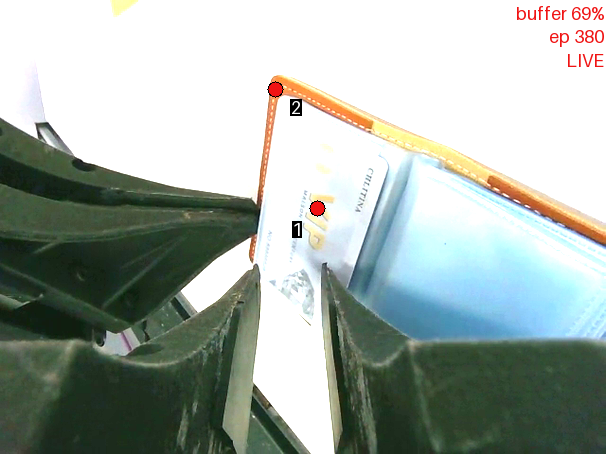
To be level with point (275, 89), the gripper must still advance 0.07 meters.
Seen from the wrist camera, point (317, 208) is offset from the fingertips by 0.01 meters to the right.
